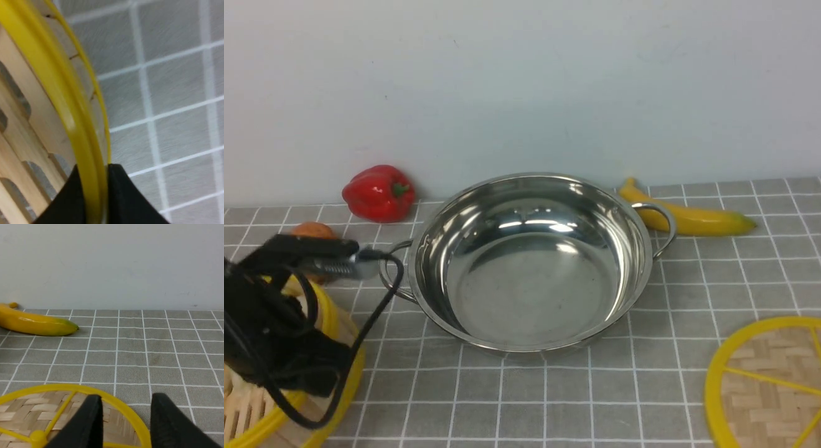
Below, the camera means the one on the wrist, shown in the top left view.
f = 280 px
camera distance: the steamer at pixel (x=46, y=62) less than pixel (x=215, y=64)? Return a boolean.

true

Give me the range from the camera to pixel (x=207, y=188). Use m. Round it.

0.23 m

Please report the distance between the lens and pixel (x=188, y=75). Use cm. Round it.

20 cm

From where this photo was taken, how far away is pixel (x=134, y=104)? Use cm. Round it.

20 cm

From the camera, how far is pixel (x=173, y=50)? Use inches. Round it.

8 in

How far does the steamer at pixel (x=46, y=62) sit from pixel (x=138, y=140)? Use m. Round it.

0.14 m

